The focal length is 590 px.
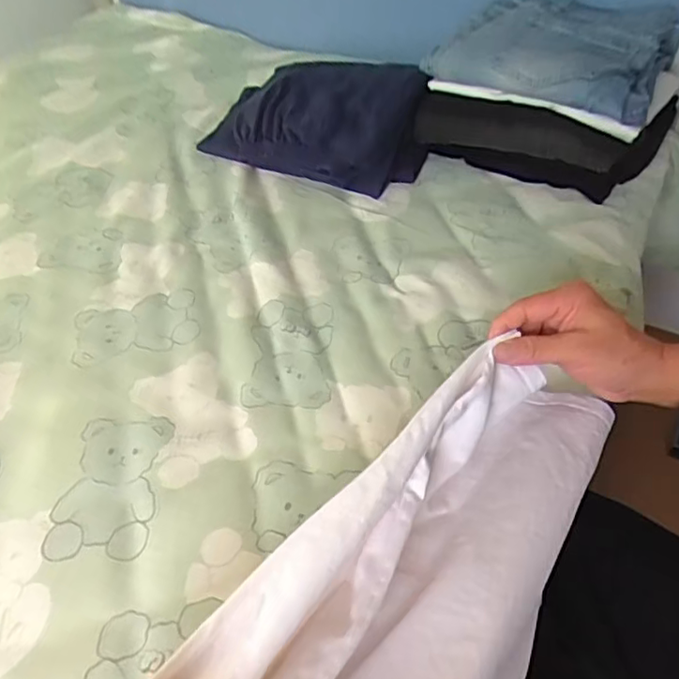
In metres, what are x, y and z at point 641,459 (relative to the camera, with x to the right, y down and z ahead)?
(0.279, 0.111, 0.547)

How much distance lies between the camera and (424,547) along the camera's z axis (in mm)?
462

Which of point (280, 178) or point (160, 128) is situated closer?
point (280, 178)

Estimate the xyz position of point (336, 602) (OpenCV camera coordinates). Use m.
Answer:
(-0.002, 0.193, 0.433)

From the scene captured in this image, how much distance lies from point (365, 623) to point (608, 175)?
0.66 meters

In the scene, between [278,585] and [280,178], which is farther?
[280,178]

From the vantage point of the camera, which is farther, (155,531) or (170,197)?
(170,197)

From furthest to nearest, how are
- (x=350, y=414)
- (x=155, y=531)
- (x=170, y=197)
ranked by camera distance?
(x=170, y=197)
(x=350, y=414)
(x=155, y=531)

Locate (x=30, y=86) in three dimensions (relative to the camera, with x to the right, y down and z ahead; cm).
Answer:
(-55.1, -45.1, 105.2)

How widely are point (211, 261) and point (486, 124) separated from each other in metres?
0.40

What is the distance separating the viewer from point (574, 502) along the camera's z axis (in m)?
0.46

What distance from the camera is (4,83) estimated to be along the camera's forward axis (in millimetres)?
1066

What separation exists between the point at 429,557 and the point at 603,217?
0.55m

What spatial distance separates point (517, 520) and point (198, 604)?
0.819 ft

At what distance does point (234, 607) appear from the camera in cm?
38.5

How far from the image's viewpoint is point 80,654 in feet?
1.39

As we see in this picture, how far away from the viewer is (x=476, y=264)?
0.71m

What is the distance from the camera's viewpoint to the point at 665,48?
2.898ft

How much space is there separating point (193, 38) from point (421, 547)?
102.6 cm

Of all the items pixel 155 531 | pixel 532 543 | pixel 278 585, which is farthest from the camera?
pixel 155 531

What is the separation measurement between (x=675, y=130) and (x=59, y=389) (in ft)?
3.12

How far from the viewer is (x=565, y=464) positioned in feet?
1.59

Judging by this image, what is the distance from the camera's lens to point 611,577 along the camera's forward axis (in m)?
0.52
